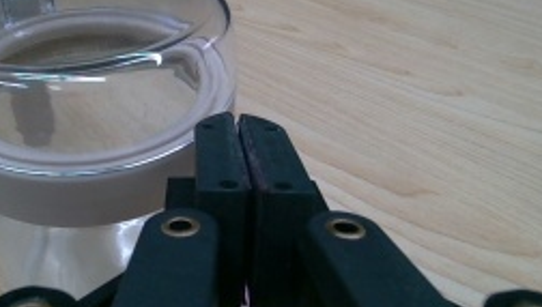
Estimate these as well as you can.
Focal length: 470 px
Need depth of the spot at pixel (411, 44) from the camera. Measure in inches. Approximately 14in.
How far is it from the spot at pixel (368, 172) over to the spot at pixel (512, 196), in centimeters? Around 7cm.
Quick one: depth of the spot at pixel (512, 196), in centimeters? Around 24cm.
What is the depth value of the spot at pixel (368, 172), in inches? That's 10in.
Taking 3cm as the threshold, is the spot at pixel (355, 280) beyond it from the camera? Yes.
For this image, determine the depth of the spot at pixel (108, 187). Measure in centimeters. Close to 9cm.
